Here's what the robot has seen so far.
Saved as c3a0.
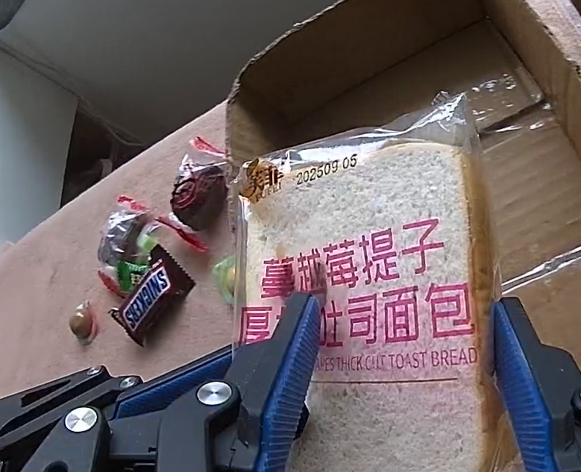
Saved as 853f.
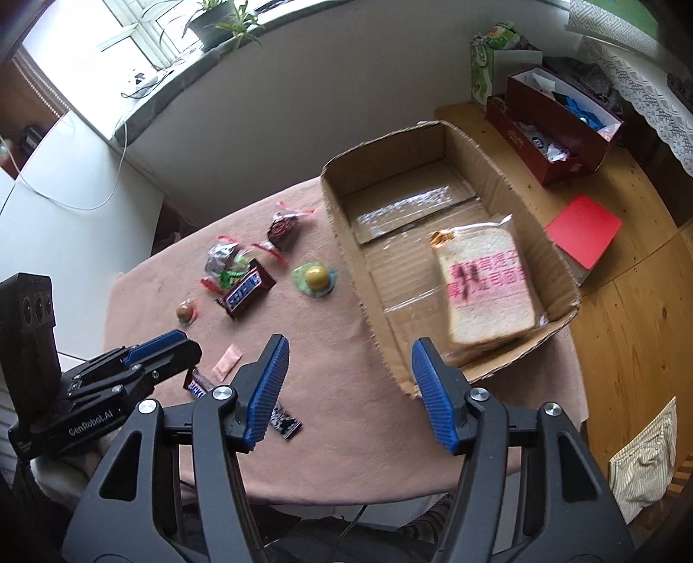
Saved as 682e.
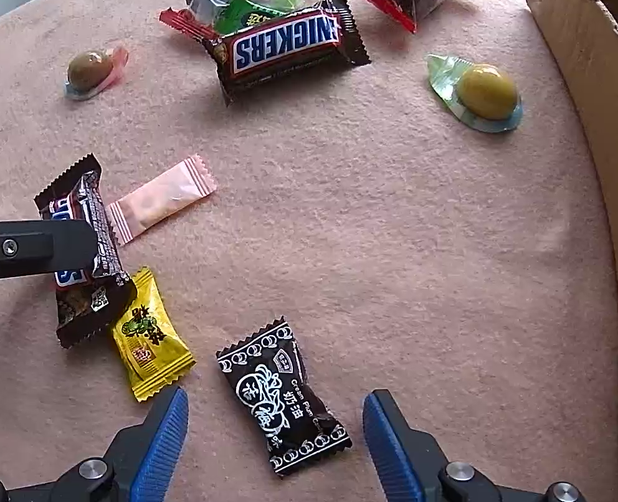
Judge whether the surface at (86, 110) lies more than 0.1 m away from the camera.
yes
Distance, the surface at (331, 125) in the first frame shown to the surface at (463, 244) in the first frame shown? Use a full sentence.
The actual distance between the surface at (331, 125) in the first frame shown and the surface at (463, 244) in the first frame shown is close to 0.199 m.
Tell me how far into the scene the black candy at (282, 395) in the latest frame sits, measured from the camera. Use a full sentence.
The estimated depth of the black candy at (282, 395) in the latest frame from the camera is 0.122 m.
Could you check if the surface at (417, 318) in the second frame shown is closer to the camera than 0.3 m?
yes
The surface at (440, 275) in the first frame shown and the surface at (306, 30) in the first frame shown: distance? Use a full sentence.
The 3D distance between the surface at (440, 275) in the first frame shown and the surface at (306, 30) in the first frame shown comes to 0.196 m.
